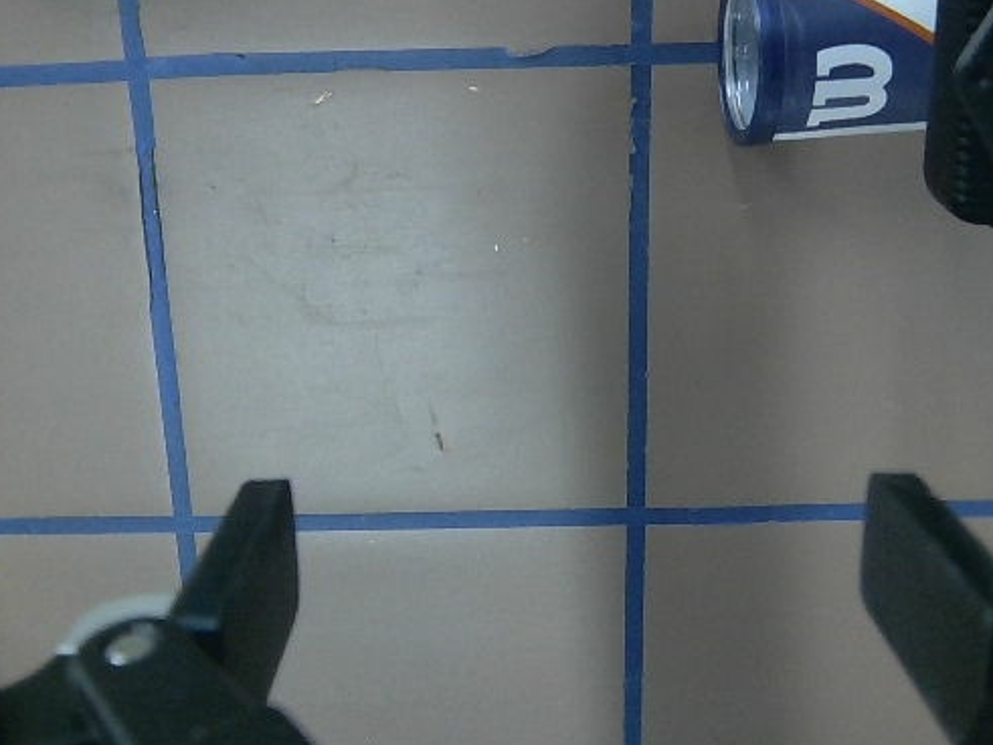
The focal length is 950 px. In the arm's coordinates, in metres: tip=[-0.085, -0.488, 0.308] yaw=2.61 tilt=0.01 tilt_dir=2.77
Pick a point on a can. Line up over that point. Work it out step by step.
Can: pixel (828, 43)
Going straight down, the gripper lands at: (542, 213)
Offset right in the picture ≈ 0.111 m
Offset up in the picture ≈ 0.078 m
Picture right, in the arm's axes = (cos(yaw), sin(yaw)) = (cos(2.61), sin(2.61)) = (-0.862, 0.507)
Picture up, in the arm's axes = (-sin(yaw), cos(yaw)) = (-0.507, -0.862)
Move = offset right × picture right + offset up × picture up = 0.111 × (-0.862, 0.507) + 0.078 × (-0.507, -0.862) = (-0.135, -0.011) m
Goal = tip + move = (-0.085, -0.488) + (-0.135, -0.011) = (-0.220, -0.499) m
Distance to move = √((-0.135)² + (-0.011)²) = 0.135 m
Already lined up (within 0.02 m)? 0.135 ≥ 0.02, so no
